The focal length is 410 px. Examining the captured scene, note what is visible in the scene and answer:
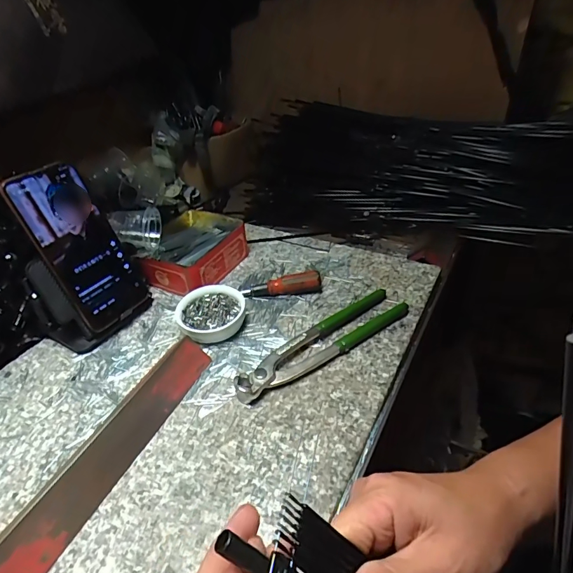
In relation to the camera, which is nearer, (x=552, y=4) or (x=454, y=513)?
(x=454, y=513)

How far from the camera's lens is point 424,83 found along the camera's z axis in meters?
0.875

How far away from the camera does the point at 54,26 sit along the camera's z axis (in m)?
0.506

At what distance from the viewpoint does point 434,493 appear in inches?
8.77

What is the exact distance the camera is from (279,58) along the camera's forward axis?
93.3cm

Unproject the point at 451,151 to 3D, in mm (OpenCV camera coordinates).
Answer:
(240, -197, 594)

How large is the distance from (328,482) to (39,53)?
594 mm

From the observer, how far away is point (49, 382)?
390 mm

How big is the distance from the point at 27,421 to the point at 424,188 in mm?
554

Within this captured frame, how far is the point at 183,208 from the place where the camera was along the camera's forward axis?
0.688 metres

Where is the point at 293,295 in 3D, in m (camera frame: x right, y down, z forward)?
(0.008, 0.009, 0.471)

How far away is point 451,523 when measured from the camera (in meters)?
0.214

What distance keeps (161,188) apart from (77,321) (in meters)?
0.398

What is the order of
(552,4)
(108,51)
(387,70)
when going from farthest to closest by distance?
(387,70)
(108,51)
(552,4)

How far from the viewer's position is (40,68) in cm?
50.2

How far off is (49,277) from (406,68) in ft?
2.429

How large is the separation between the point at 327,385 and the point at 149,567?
189mm

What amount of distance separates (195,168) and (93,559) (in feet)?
2.008

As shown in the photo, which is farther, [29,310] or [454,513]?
[29,310]

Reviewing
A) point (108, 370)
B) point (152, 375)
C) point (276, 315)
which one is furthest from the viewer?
point (276, 315)

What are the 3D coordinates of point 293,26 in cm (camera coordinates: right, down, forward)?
(1.3, -52.5, 80.8)

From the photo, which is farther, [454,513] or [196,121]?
[196,121]

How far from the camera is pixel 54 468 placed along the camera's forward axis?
0.320 m
